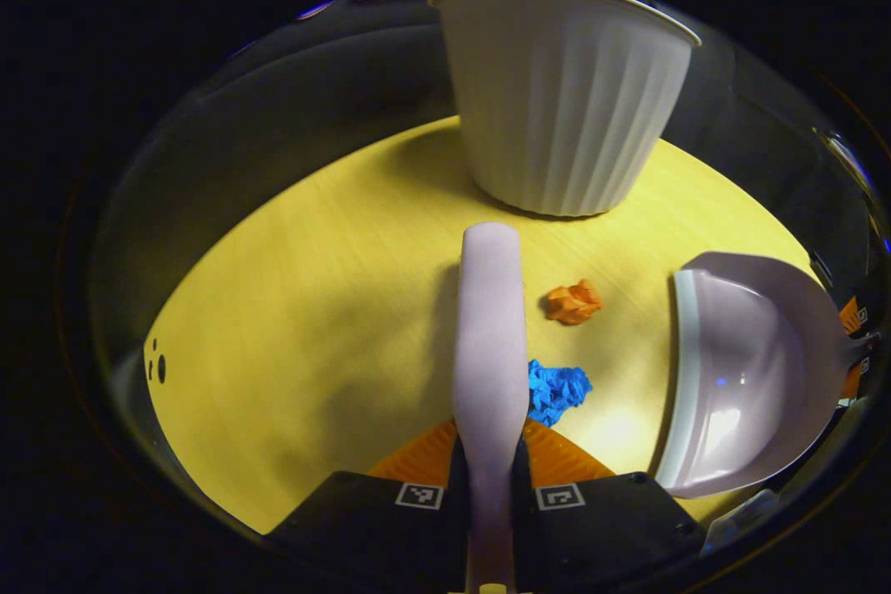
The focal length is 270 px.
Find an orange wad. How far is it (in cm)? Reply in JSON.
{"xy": [573, 303], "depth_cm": 16.3}
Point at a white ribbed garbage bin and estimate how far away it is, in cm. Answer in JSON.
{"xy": [561, 101], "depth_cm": 10.7}
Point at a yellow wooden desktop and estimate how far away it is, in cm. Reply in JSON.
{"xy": [303, 327], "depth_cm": 17.3}
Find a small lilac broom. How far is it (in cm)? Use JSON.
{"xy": [489, 327], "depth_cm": 12.4}
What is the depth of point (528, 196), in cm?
19.4
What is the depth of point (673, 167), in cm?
25.5
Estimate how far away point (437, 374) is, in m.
0.161
